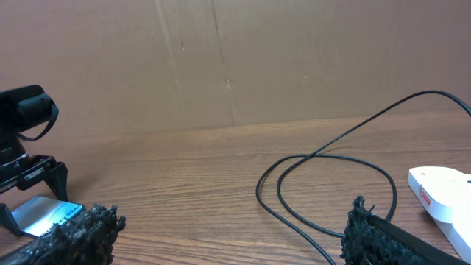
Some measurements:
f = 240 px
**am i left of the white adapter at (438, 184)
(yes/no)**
yes

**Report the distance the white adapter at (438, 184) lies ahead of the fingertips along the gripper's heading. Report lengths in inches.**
6.1 in

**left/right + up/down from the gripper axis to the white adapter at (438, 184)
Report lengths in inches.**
9.4 in right / 3.9 in down

